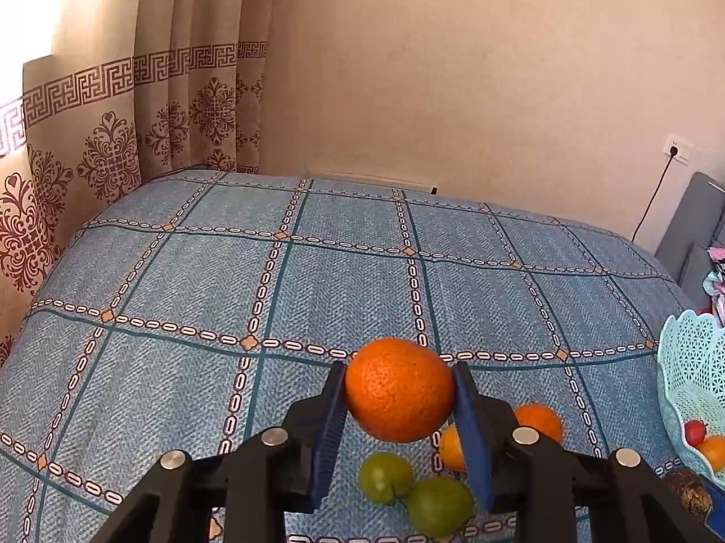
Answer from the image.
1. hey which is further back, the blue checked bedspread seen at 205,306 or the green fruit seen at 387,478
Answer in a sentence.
My answer is the blue checked bedspread.
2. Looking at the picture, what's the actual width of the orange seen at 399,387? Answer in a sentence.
I'd put it at 35 mm.
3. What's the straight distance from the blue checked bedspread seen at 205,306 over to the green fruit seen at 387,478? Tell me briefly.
Somewhere around 185 mm.
